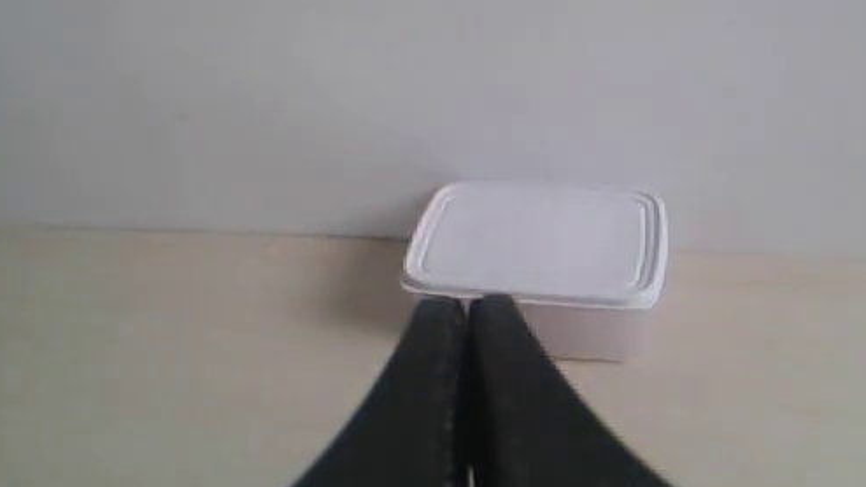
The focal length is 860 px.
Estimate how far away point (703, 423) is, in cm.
55.9
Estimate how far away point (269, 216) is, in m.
0.766
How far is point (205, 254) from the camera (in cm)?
77.2
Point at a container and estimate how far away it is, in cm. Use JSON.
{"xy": [540, 258], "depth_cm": 62.3}
